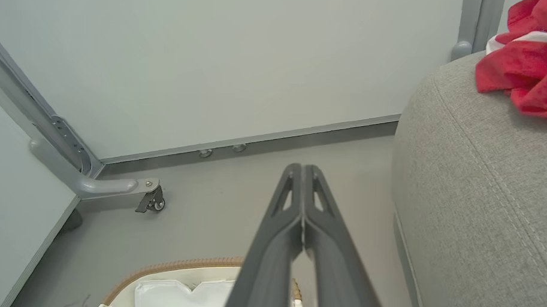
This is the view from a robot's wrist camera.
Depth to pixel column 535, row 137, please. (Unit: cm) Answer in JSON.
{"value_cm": 21.4}
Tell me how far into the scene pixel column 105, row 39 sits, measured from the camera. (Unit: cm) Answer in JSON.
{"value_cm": 61.7}
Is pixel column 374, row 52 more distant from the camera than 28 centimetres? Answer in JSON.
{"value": true}
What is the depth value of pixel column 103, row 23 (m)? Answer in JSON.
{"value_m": 0.594}
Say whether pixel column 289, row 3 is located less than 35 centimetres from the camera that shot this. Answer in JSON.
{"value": false}
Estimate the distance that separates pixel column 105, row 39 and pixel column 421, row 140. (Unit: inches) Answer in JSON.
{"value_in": 25.0}
